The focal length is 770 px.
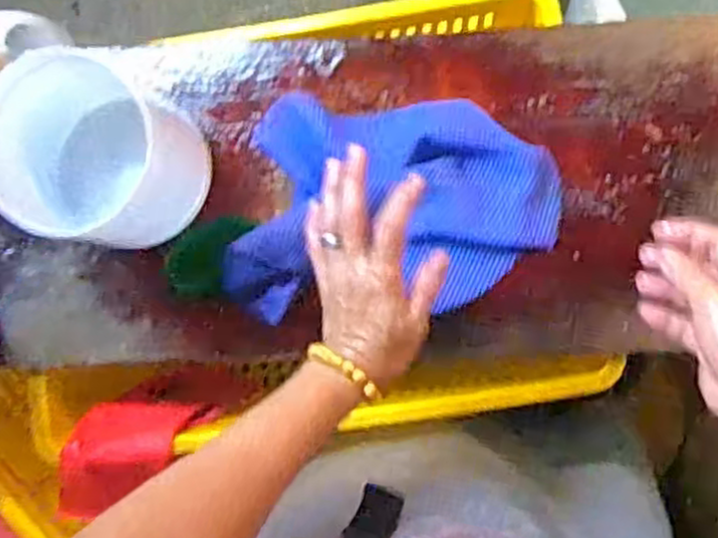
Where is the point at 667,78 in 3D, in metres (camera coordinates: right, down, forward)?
(0.298, -0.184, 0.719)

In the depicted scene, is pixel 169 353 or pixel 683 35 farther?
pixel 169 353

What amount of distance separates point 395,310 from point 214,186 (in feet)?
1.016

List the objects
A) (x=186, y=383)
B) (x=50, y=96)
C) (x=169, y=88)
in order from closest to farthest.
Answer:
(x=50, y=96)
(x=169, y=88)
(x=186, y=383)

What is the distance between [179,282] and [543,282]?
366 millimetres

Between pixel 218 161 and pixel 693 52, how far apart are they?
1.570 feet

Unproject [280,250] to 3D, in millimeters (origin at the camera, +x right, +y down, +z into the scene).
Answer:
(-74, -18, 729)

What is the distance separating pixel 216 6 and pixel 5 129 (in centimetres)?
85.8

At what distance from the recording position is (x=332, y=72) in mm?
761

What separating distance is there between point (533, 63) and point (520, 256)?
0.621 ft

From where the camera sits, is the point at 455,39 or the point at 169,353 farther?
the point at 169,353

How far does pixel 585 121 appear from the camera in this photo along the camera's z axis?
2.368 ft

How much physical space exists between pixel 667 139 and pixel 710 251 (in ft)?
0.751

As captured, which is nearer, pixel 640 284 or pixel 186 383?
pixel 640 284

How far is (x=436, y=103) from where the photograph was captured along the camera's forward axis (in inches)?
27.91

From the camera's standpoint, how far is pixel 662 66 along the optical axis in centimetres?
72.5

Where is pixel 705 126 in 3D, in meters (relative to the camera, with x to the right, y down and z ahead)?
(0.327, -0.134, 0.706)

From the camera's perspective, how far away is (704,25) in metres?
0.709

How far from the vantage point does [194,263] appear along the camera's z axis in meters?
0.795

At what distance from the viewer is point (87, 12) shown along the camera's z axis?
56.74 inches

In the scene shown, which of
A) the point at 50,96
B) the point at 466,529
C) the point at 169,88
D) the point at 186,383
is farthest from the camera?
the point at 186,383

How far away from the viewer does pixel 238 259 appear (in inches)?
27.99

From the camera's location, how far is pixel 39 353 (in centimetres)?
78.6
